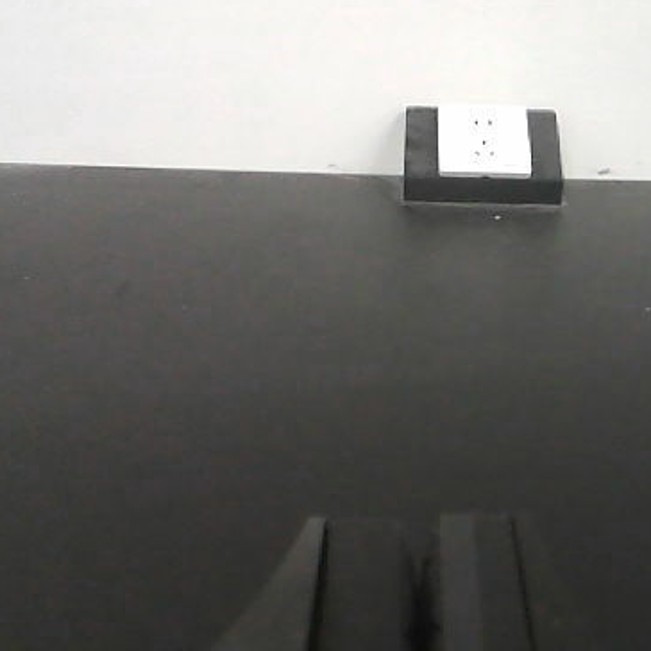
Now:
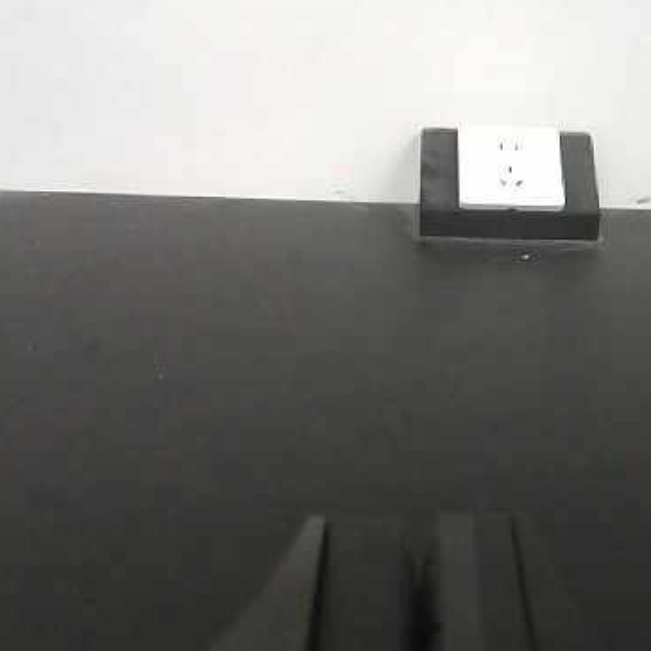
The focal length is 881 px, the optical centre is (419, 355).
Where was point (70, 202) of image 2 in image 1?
[91, 175]
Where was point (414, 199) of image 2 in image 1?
[399, 170]
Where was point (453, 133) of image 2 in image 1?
[433, 111]
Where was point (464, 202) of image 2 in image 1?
[443, 171]
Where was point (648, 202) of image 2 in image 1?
[608, 174]
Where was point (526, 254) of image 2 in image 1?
[498, 216]
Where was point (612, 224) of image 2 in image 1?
[574, 191]
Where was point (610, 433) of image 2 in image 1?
[561, 349]
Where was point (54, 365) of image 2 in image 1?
[93, 301]
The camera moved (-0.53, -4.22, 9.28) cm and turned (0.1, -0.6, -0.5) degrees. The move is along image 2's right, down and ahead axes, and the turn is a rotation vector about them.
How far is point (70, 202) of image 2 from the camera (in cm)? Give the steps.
In image 1: (91, 175)
Lens distortion: small
Without the rotation = (91, 175) rotated by (-0.1, 0.6, 0.5) degrees = (103, 174)
Parallax in x = 103 - 70 = 33 px
Pixels from centre = 103 - 419 = -316 px
Depth = (focal length · move right - pixels from centre · move ahead) / parallax = (881 · (-0.53) - (-316) · 9.28) / 33 = (-466.93 - (-2932.48)) / 33 = 2465.55 / 33 = 74.7 cm
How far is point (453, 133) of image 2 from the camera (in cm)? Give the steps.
In image 1: (433, 111)
Lens distortion: small
Without the rotation = (433, 111) rotated by (-0.1, 0.6, 0.5) degrees = (444, 113)
Parallax in y = 113 - 133 = -20 px
Pixels from centre = 113 - 355 = -242 px
Depth = (focal length · move down - pixels from centre · move ahead) / parallax = (881 · (-4.22) - (-242) · 9.28) / (-20) = (-3717.82 - (-2245.76)) / (-20) = -1472.06 / (-20) = 73.6 cm
